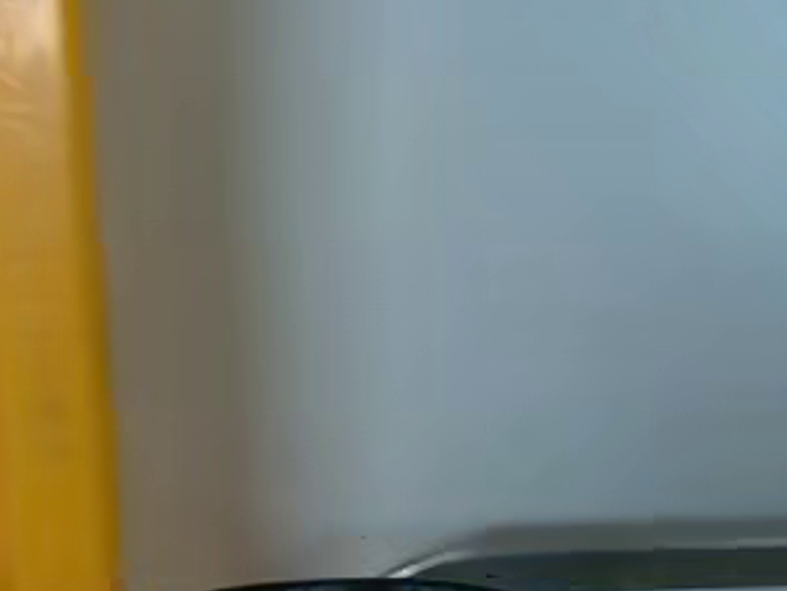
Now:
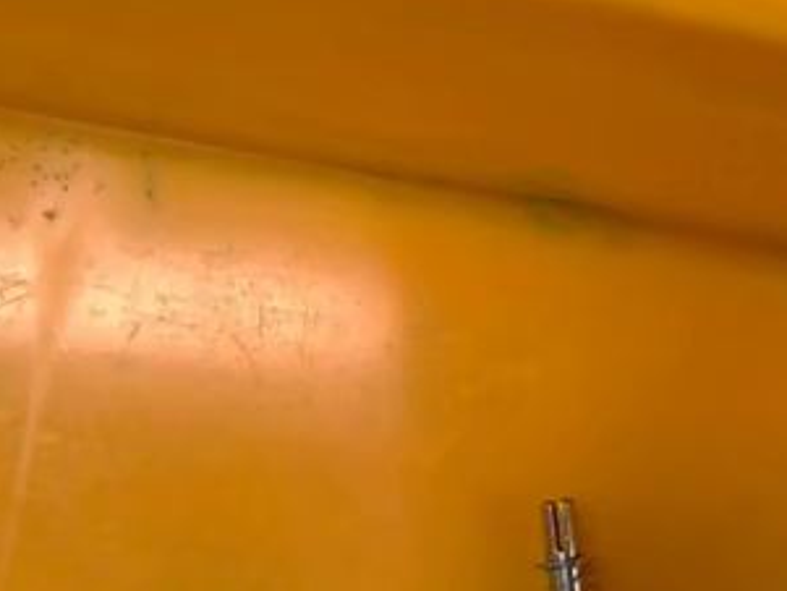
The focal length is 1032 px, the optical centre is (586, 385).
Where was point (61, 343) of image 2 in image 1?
out of view
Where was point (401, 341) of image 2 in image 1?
out of view
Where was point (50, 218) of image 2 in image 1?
out of view
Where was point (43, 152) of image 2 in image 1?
out of view
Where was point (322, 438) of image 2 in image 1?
out of view
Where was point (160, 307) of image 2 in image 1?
out of view
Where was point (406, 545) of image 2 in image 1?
out of view
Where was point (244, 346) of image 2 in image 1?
out of view
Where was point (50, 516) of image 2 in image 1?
out of view
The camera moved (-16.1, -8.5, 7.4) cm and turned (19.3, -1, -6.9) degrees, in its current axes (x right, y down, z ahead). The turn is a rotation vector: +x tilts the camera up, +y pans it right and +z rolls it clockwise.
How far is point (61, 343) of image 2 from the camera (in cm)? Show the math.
In image 1: out of view, so can't triangulate
Depth by eye ≈ 15.7 cm
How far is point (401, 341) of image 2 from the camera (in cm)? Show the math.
In image 1: out of view, so can't triangulate
Depth by eye ≈ 16.4 cm
